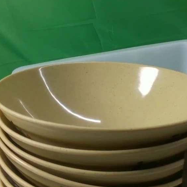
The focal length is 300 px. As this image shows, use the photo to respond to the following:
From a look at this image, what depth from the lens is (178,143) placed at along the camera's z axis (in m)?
0.219

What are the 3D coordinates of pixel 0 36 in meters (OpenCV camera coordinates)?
(-0.201, -0.123, 0.647)

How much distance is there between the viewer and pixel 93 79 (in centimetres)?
38.5

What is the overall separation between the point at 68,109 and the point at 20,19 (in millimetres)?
349

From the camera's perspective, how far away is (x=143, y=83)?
369mm

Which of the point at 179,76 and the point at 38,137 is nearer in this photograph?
the point at 38,137

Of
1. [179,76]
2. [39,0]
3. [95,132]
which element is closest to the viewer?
[95,132]

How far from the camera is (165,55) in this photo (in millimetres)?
620

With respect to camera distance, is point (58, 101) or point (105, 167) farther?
point (58, 101)

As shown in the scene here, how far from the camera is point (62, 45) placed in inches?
25.69

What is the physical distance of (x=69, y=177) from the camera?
220 mm

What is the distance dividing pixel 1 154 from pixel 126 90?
0.173 meters

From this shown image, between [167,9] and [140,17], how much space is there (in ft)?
0.192

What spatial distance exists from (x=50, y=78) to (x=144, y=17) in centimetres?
34.1

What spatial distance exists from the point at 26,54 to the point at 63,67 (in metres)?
0.308

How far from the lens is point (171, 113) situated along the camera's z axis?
31.8 centimetres

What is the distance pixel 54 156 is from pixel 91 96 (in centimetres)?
15.9

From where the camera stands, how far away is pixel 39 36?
2.115 feet

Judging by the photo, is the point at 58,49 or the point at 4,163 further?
the point at 58,49

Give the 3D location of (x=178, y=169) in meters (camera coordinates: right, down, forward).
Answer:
(0.067, 0.060, 0.232)

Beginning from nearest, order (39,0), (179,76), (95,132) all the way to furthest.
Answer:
(95,132) → (179,76) → (39,0)

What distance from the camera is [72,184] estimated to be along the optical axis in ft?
0.711

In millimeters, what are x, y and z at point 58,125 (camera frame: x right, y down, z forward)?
(-24, 22, 207)
